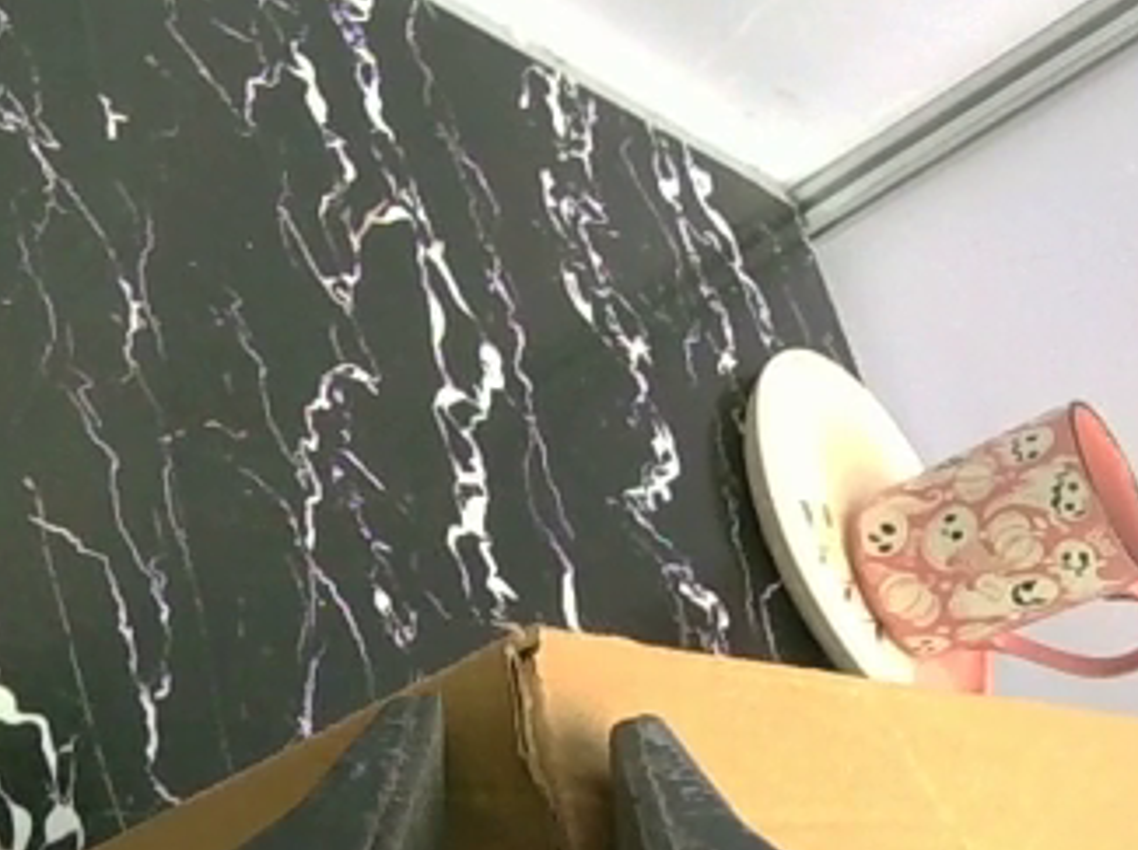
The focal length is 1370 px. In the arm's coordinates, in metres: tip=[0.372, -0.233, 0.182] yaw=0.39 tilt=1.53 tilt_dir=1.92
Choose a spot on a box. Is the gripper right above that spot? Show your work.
Box: at (971, 837)
Going straight down, the gripper lands at: (533, 745)
Gap right in the picture ~ 0.096 m
Gap up in the picture ~ 0.022 m (measured parallel to the ground, though from here the point appears below the landing spot)
Picture right, in the arm's axes = (cos(yaw), sin(yaw)) = (cos(0.39), sin(0.39)) = (0.925, 0.380)
Picture up, in the arm's axes = (-sin(yaw), cos(yaw)) = (-0.380, 0.925)
Move = gap right * picture right + gap up * picture up = 0.096 * (0.925, 0.380) + 0.022 * (-0.380, 0.925) = (0.080, 0.057) m
New position = tip + move = (0.372, -0.233) + (0.080, 0.057) = (0.452, -0.176) m
Distance to move = sqrt(0.080**2 + 0.057**2) = 0.098 m
Lined up (within 0.02 m)? 0.098 >= 0.02, so no
